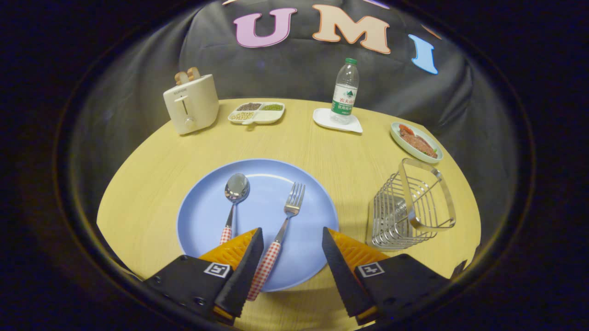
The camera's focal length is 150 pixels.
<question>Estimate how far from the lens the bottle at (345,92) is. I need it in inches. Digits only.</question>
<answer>13.0</answer>
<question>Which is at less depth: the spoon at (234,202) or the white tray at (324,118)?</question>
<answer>spoon</answer>
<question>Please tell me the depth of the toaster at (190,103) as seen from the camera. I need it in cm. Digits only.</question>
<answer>27.6</answer>
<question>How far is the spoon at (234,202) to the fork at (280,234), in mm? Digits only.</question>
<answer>88</answer>
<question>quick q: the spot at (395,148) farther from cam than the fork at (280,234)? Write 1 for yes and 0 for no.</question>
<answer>1</answer>
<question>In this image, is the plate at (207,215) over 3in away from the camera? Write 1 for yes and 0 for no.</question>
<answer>1</answer>
